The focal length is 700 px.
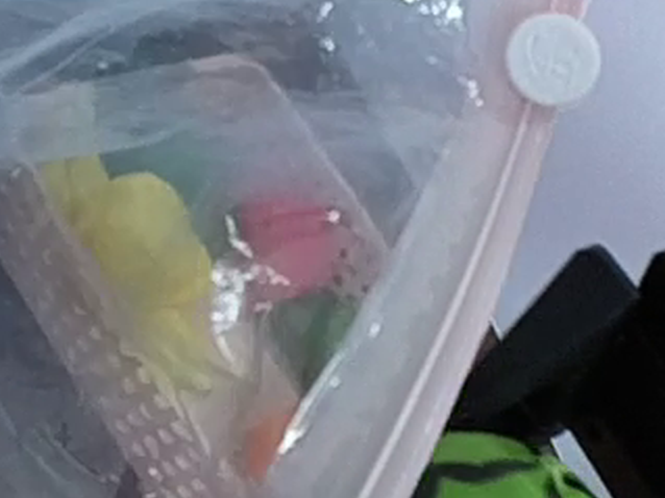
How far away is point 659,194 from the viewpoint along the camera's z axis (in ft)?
2.005

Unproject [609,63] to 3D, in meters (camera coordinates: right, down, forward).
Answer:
(0.264, -0.176, 0.617)

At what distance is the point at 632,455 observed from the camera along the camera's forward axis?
0.556ft

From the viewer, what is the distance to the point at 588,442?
18.5 centimetres

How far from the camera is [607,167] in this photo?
2.089 feet

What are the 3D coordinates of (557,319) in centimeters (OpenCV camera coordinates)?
(5.1, 1.6, 15.2)

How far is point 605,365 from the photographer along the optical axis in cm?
17.1

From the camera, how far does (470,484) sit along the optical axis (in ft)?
0.358

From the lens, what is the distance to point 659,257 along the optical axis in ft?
0.534

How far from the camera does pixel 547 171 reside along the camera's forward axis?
675 millimetres

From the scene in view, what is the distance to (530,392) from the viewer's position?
0.498 ft
